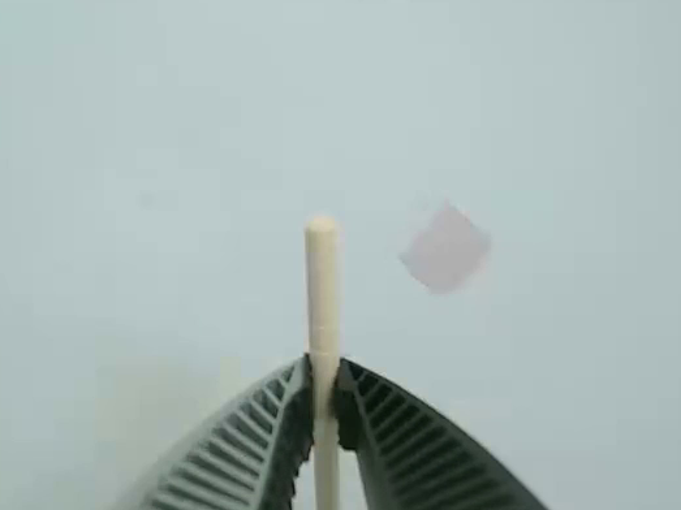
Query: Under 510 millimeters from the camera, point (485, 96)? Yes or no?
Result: Yes.
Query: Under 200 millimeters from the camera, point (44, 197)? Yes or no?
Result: No.
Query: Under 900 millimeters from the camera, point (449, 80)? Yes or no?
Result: Yes.
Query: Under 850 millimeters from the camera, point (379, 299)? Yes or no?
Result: Yes.
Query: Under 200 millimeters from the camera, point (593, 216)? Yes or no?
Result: No.
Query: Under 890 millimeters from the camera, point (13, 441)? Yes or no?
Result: Yes.
